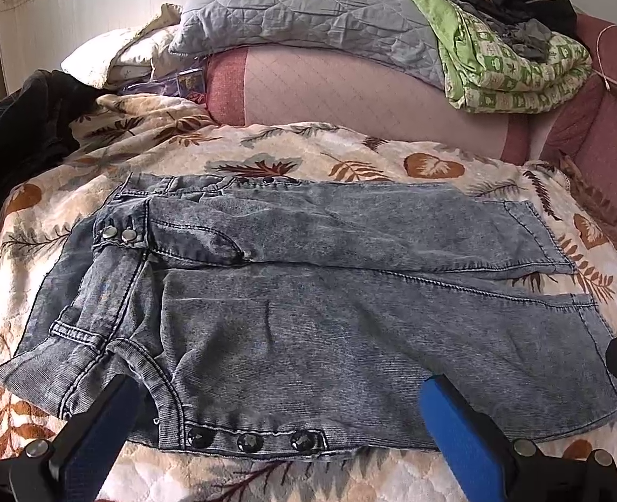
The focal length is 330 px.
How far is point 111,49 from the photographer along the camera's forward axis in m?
0.574

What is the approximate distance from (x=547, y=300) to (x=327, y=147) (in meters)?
0.441

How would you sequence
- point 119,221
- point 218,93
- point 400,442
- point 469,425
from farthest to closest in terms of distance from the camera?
point 218,93 → point 119,221 → point 400,442 → point 469,425

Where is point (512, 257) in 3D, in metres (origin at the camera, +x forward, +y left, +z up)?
(0.357, -0.254, -0.002)

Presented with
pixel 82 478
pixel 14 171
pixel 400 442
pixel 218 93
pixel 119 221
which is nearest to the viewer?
pixel 82 478

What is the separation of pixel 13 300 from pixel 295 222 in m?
0.303

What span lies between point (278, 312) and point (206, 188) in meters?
0.206

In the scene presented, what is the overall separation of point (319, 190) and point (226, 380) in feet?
0.957

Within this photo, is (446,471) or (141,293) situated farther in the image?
(141,293)

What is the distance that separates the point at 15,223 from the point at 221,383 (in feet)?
1.192

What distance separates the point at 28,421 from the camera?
6.16 inches

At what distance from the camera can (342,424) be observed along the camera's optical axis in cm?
19.1

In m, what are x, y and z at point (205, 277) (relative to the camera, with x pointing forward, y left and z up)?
(0.289, 0.093, -0.023)

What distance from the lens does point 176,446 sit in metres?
0.163

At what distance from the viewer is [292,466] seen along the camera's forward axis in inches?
7.17

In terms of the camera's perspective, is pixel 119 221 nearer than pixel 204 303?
No

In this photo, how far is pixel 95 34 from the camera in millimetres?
740

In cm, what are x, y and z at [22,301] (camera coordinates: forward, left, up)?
(23.9, 28.6, -4.3)

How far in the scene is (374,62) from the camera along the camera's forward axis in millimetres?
640

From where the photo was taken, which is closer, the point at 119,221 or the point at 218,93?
the point at 119,221

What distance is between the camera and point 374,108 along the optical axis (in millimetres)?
672

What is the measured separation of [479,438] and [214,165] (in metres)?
0.500

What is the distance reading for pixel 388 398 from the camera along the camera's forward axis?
21.2cm
